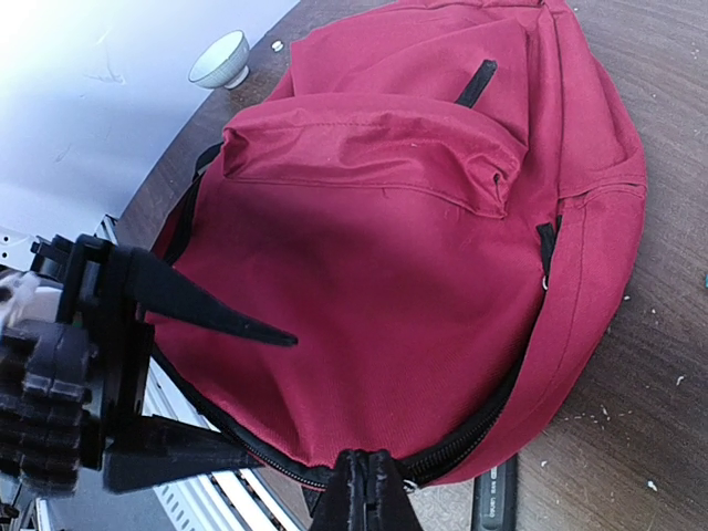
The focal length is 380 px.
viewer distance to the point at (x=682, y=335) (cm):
18
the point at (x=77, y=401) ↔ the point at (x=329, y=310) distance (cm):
13
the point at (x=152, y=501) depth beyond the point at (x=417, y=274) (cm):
11
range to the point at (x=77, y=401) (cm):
10
